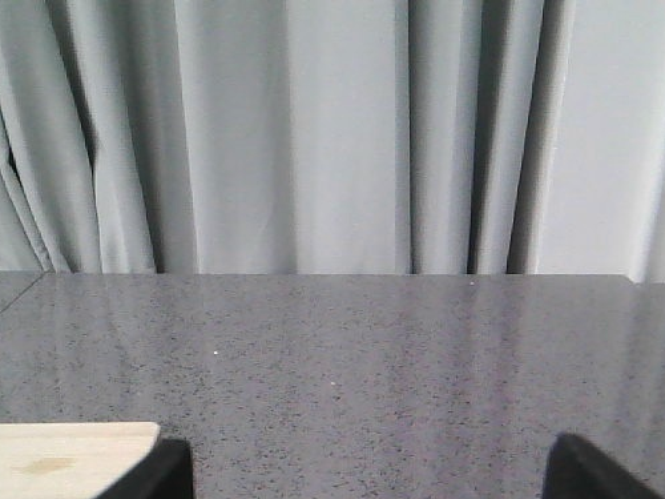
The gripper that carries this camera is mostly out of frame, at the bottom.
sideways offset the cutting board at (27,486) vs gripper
0.207 m to the left
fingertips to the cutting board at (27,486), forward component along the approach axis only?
About 0.234 m
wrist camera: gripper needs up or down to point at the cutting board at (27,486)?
Down
